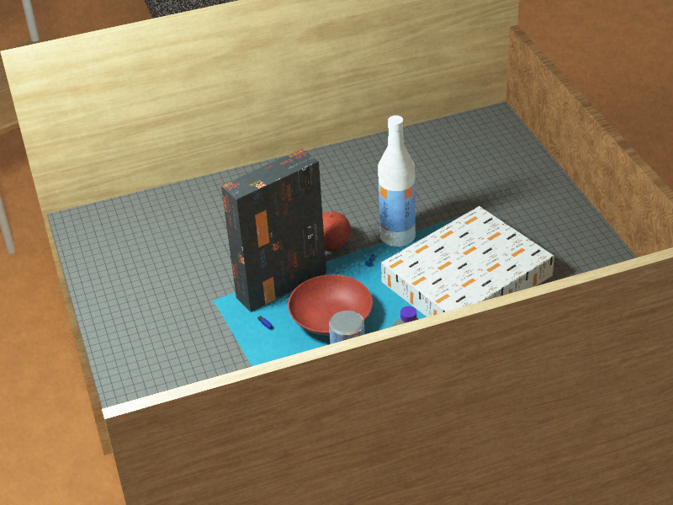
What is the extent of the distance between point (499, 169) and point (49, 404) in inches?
58.09

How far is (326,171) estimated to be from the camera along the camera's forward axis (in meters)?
2.88

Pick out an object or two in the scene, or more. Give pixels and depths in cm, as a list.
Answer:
- bowl (327, 300): 253.9 cm

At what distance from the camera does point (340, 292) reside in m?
2.54

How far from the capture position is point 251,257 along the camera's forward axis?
244.6cm

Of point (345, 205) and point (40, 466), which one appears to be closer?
point (345, 205)

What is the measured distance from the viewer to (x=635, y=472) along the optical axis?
2.26m

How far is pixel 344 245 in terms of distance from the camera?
8.781 ft

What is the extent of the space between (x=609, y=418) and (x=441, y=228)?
0.64 metres

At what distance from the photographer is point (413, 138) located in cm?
296.3

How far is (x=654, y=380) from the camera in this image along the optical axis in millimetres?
2105

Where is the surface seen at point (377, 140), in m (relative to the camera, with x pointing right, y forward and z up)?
(0.097, 2.962, 0.265)

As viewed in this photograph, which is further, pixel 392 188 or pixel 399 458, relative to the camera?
pixel 392 188

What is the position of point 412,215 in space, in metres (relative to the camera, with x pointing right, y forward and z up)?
(0.161, 2.631, 0.077)

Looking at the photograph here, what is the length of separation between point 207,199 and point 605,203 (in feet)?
2.89

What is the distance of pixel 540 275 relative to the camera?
8.330 feet

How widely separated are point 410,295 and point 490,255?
0.19 metres

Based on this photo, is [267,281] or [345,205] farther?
[345,205]
